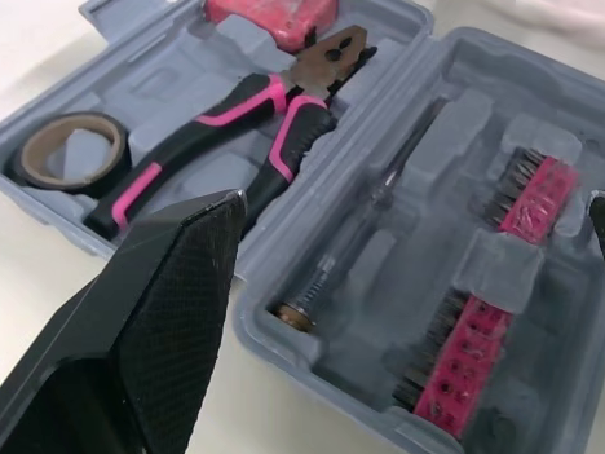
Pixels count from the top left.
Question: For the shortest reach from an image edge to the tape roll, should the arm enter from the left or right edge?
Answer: Left

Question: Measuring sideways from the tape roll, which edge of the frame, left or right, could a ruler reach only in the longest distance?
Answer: Right

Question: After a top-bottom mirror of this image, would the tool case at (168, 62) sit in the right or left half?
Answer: Left

